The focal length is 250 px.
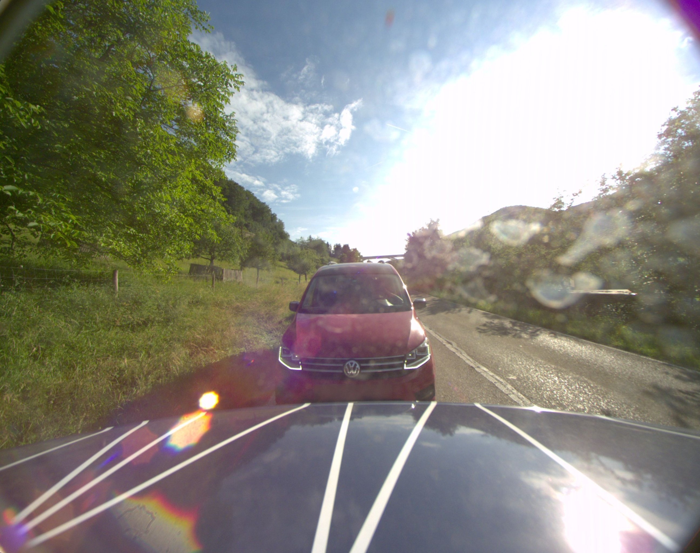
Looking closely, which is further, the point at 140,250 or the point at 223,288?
the point at 223,288

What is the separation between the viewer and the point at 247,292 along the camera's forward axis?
1190 centimetres

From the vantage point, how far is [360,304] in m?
5.19

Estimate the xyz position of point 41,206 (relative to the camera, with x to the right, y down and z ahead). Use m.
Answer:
(-4.65, -1.09, 3.69)

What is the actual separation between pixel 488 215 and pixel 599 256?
13.6m

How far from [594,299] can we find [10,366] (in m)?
14.6

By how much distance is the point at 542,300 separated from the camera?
10.9 meters

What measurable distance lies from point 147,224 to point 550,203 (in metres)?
25.1

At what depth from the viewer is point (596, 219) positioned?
26.7 feet

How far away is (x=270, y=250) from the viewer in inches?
951

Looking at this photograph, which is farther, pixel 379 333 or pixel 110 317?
pixel 110 317

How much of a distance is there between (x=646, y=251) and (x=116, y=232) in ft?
44.7

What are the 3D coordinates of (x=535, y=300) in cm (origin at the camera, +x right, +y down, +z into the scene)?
(818, 92, 1093)

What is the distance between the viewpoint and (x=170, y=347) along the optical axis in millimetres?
4398

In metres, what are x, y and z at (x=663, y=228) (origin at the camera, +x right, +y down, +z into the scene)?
(6.58, -1.07, 5.17)

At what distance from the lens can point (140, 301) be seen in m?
6.04

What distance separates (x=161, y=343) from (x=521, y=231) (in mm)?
21871

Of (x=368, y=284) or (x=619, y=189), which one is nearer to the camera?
(x=368, y=284)

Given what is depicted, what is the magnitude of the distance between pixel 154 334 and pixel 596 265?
46.9 feet

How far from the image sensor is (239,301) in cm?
988

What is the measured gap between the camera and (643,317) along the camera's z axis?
622 cm

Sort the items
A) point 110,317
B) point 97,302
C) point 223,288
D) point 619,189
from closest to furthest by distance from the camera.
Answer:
point 110,317 → point 97,302 → point 619,189 → point 223,288

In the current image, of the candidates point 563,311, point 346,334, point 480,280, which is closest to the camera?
point 346,334
